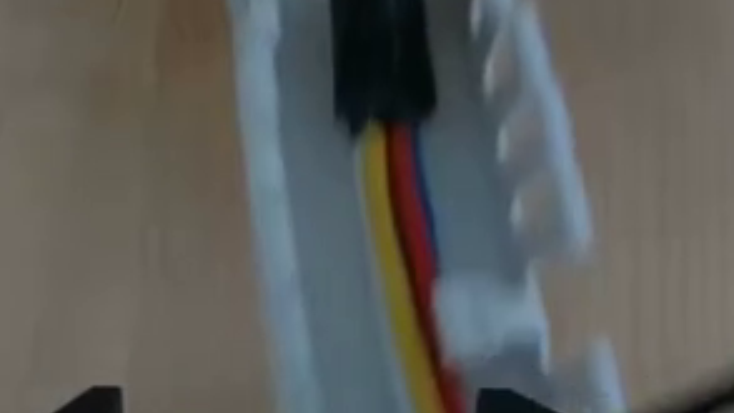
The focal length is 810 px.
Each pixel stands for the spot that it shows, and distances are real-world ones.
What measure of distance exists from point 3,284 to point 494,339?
0.102 meters

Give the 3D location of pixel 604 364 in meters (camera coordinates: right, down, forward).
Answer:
(0.047, 0.032, 0.174)

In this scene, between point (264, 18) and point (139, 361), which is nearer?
point (264, 18)

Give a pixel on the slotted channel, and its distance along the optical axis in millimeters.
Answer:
[374,329], 167 millimeters

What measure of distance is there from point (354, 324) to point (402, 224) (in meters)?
0.022

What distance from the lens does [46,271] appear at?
0.167 metres

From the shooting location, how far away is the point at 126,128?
17.8cm

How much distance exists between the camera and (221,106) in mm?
181

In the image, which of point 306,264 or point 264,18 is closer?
point 264,18

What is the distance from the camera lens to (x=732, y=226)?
18.5cm

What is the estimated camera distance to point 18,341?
6.39 inches

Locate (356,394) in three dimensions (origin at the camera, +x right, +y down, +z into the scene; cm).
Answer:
(-0.2, 3.8, 16.3)

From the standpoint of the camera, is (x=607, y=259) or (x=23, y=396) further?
(x=607, y=259)

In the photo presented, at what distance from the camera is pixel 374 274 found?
16.9 centimetres

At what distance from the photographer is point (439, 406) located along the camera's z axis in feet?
0.514

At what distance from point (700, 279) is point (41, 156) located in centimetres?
14.2

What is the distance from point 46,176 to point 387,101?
0.075m

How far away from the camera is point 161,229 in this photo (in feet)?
0.565
